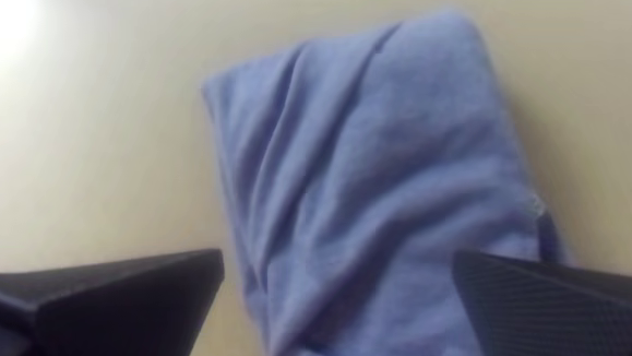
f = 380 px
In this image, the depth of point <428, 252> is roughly 6.2 inches.
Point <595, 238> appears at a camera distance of 7.5 inches.
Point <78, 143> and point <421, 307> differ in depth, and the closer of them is point <421, 307>.
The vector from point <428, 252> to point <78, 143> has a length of 9.2 inches.
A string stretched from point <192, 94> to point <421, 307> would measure 6.9 inches.
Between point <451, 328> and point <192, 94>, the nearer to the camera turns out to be point <451, 328>.
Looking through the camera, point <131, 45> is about 8.9 inches away.
